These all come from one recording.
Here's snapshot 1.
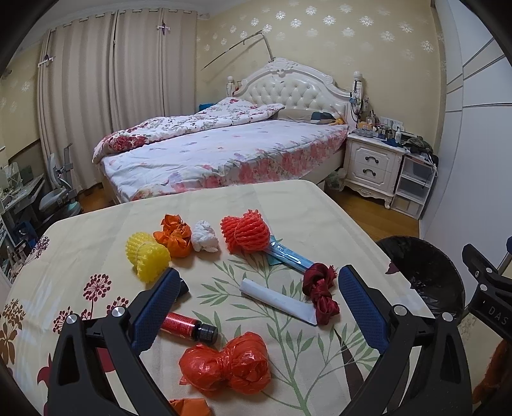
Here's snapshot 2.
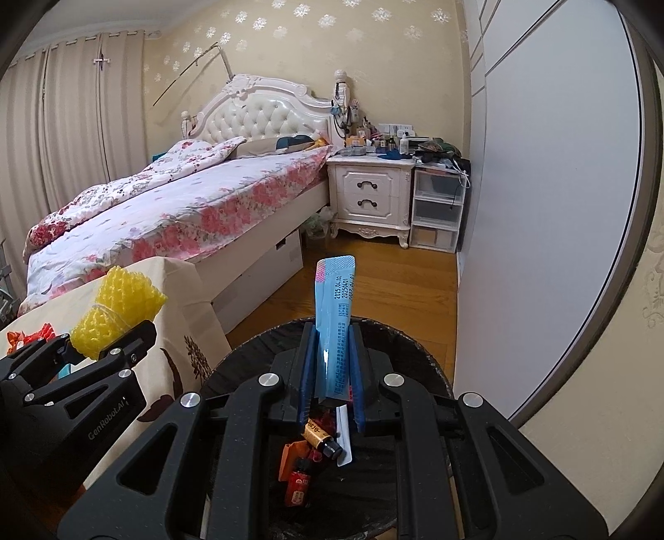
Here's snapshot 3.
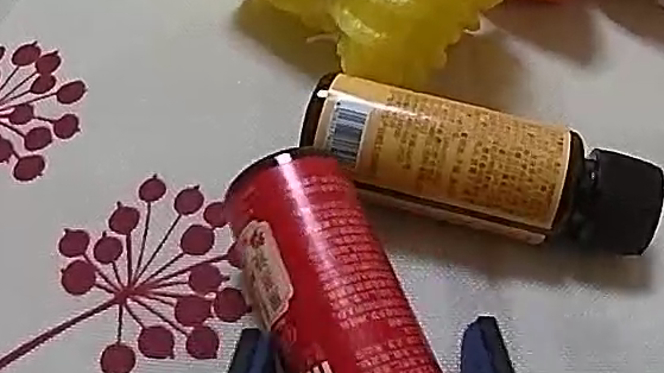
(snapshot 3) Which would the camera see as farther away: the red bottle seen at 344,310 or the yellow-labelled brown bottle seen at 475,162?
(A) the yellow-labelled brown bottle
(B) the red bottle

A

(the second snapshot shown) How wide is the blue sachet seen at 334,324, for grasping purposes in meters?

0.016 meters.

